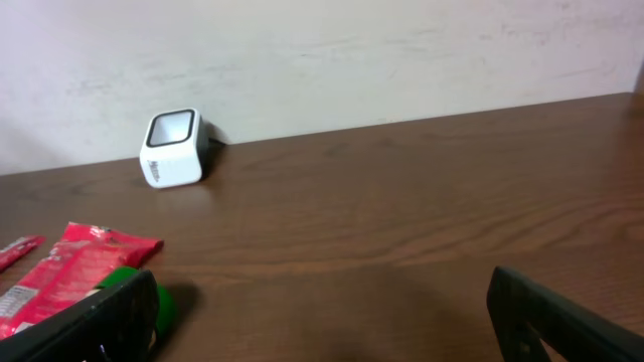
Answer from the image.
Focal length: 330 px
The left-right offset of the white cube scanner with respect to the end effector is 218 millimeters to the left.
Along the tool axis, the white cube scanner sits beyond the tool tip by 380 millimeters.
Horizontally, the package located at 95,249 is offset from the gripper to the left.
